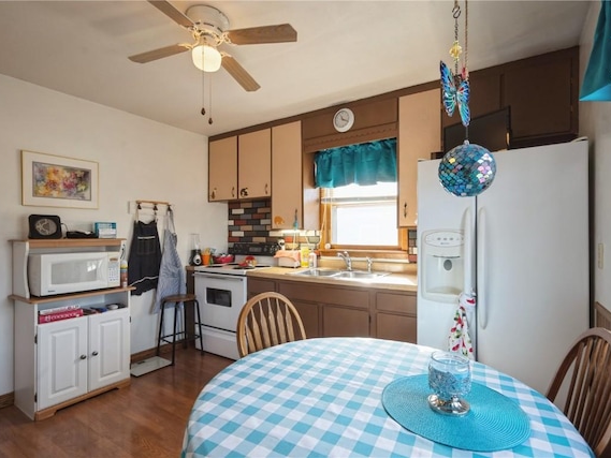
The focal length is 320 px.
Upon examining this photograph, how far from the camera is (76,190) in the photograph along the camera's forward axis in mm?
2772

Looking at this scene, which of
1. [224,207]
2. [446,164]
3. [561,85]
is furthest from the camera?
[224,207]

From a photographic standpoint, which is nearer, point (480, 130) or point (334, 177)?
point (480, 130)

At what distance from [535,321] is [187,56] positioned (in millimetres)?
2605

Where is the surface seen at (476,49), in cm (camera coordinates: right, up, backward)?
(107, 112, -200)

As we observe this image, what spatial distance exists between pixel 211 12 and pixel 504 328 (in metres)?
2.28

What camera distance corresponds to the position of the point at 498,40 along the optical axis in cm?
189

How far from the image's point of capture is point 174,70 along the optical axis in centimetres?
231

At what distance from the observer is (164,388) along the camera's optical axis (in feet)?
8.58

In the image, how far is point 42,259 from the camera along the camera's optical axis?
2.29 meters

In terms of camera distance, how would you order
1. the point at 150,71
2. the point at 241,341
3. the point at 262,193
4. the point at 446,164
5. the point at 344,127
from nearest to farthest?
the point at 446,164, the point at 241,341, the point at 150,71, the point at 344,127, the point at 262,193

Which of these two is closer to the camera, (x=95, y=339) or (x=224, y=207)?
(x=95, y=339)

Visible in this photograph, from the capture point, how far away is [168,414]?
2.25 m

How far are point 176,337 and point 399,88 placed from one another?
128 inches

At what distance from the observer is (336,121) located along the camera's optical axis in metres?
2.91

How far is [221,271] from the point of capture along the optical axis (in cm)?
322

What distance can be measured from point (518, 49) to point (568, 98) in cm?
43

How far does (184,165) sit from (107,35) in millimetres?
1768

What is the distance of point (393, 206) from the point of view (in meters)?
3.08

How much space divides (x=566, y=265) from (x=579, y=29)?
1332mm

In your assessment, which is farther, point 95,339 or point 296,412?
point 95,339

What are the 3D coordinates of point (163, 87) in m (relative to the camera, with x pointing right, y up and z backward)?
(-1.11, 1.11, -2.58)

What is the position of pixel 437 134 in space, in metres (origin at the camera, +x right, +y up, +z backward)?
(0.99, 0.71, -2.41)
